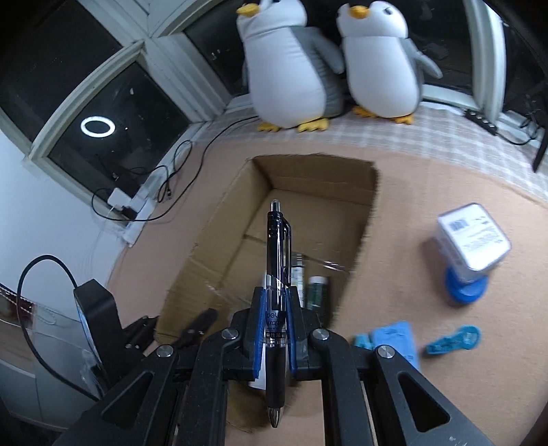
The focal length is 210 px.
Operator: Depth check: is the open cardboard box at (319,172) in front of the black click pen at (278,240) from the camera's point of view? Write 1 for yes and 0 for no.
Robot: 0
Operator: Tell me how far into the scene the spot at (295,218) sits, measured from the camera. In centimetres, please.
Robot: Roughly 25.5cm from the viewpoint.
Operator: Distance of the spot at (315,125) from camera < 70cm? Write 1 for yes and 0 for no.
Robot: 1
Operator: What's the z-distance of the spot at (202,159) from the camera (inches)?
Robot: It's roughly 17.8in from the lens.
